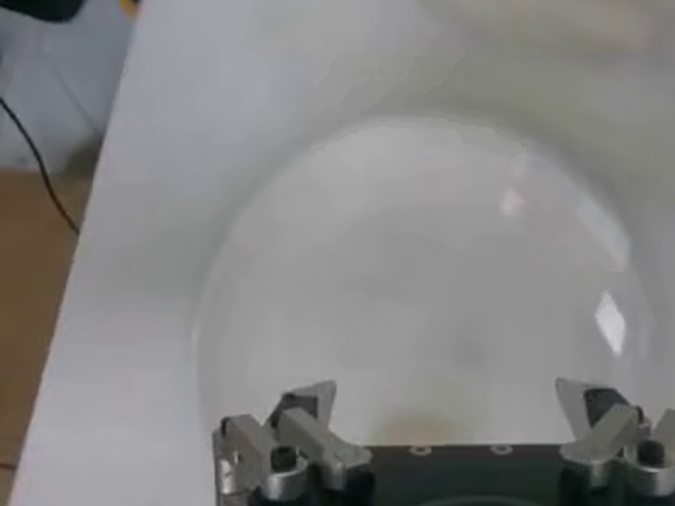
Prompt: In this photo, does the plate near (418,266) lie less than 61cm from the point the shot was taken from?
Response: yes

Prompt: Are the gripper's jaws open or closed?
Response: open

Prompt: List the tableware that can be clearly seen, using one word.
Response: plate

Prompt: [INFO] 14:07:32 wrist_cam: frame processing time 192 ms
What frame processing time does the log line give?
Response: 192 ms

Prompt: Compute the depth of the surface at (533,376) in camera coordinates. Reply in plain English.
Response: I'd estimate 38.7cm.

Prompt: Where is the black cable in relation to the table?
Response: The black cable is next to the left edge of the table.

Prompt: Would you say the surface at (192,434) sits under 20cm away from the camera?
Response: no

